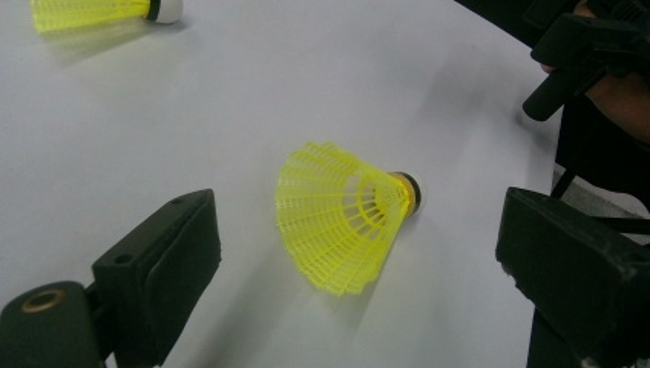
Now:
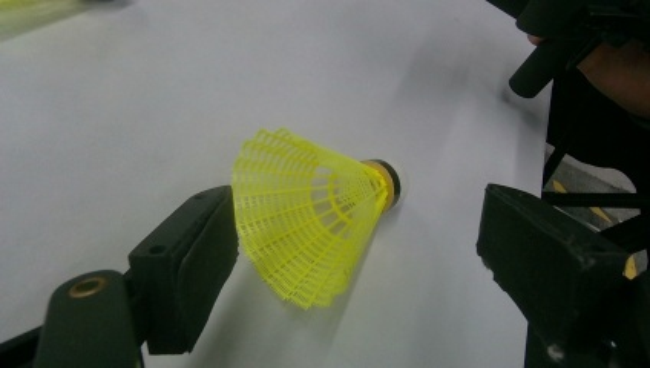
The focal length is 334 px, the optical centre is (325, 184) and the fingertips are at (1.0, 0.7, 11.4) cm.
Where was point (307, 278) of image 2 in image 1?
[338, 271]
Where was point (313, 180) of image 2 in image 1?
[345, 187]
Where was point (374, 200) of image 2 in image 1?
[399, 207]
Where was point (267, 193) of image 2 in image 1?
[305, 197]
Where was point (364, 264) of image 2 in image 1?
[385, 263]
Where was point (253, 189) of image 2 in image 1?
[294, 192]
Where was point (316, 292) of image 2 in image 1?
[347, 282]
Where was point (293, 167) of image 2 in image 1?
[329, 175]
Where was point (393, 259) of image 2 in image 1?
[412, 261]
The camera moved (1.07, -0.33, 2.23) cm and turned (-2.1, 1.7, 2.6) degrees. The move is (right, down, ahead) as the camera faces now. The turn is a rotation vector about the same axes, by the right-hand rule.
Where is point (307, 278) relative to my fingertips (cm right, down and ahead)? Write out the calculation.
Same point in image 1: (338, 271)
Lens distortion: small
Corrected for the turn = (338, 271) rotated by (2.1, -1.7, -2.6) degrees = (332, 258)
Shift in x = 332 - 307 = 25 px
Pixels from centre = 332 - 325 = 7 px
Depth = (focal length * move right - pixels from centre * move ahead) / shift = (334 * 1.07 - 7 * 2.23) / 25 = (357.38 - 15.61) / 25 = 341.77 / 25 = 13.7 cm
Right of the camera = (x - centre x) * depth / focal length = (307 - 325) * 13.7 / 334 = -0.7 cm
Down from the camera = (y - centre y) * depth / focal length = (278 - 184) * 13.7 / 334 = 3.9 cm
Offset = (right, down, depth) - fingertips = (-0.7, 3.9, 13.7) - (1.0, 0.7, 11.4) = (-1.7, 3.2, 2.3) cm
If I closed now, would that point be between the fingertips? no
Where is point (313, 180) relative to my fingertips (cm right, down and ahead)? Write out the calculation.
Same point in image 1: (345, 187)
Lens distortion: small
Corrected for the turn = (345, 187) rotated by (2.1, -1.7, -2.6) degrees = (335, 174)
Shift in x = 335 - 313 = 22 px
Pixels from centre = 335 - 325 = 10 px
Depth = (focal length * move right - pixels from centre * move ahead) / shift = (334 * 1.07 - 10 * 2.23) / 22 = (357.38 - 22.3) / 22 = 335.08 / 22 = 15.2 cm
Right of the camera = (x - centre x) * depth / focal length = (313 - 325) * 15.2 / 334 = -0.5 cm
Down from the camera = (y - centre y) * depth / focal length = (180 - 184) * 15.2 / 334 = -0.2 cm
Offset = (right, down, depth) - fingertips = (-0.5, -0.2, 15.2) - (1.0, 0.7, 11.4) = (-1.5, -0.9, 3.8) cm
If I closed now, would that point be between the fingertips? no
